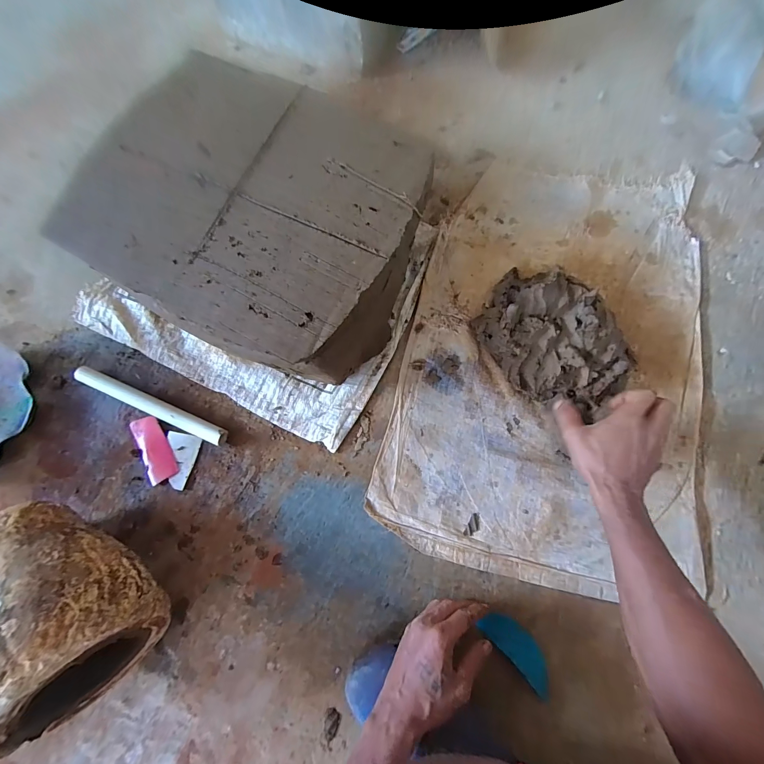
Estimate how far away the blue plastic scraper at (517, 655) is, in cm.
46.0
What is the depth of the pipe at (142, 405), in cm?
56.2
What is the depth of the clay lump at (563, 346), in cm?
53.5
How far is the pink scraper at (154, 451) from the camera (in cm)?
55.5
